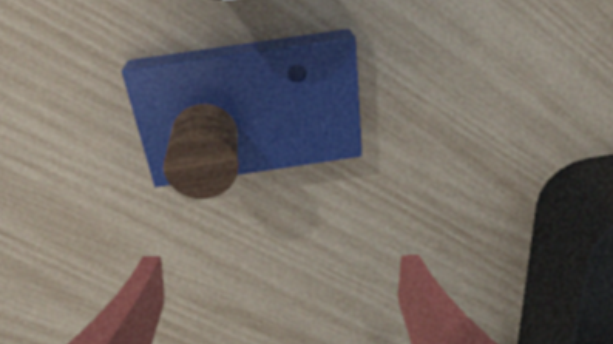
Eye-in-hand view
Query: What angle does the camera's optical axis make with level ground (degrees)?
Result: 58 degrees
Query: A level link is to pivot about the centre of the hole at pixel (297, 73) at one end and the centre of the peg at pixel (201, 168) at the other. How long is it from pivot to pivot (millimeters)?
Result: 49 mm
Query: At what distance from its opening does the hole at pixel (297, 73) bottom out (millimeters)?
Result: 4 mm
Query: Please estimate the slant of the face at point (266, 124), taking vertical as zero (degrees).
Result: 90 degrees
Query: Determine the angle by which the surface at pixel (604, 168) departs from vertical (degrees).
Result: 0 degrees
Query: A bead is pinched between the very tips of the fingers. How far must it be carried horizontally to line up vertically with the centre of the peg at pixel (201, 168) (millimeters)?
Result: 26 mm
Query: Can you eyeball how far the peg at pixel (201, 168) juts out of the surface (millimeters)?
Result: 30 mm
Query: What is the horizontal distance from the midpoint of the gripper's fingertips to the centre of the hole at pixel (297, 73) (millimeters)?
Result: 31 mm
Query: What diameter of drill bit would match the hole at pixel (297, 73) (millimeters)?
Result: 8 mm
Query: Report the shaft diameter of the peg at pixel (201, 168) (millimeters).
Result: 29 mm
